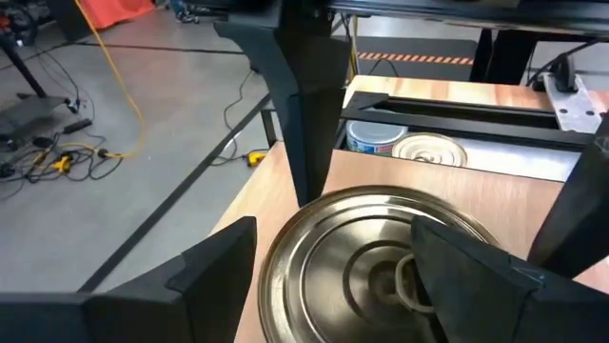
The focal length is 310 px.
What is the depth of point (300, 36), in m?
0.11
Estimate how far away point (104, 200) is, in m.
1.68
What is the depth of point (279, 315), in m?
0.13
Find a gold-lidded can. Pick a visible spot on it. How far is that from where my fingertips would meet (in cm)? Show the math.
Where the fingertips would meet: at (335, 228), depth ≈ 11.0 cm
Gold-lidded can: at (423, 147), depth ≈ 37.1 cm
Ahead = object depth - fingertip depth = 37.1 - 11.0 = 26.1 cm
Right of the fingertips ≈ 13.1 cm
Down from the fingertips ≈ -5.2 cm
Distance = √(ahead² + right² + down²) = √(26.1² + 13.1² + (-5.2)²) = 29.7 cm
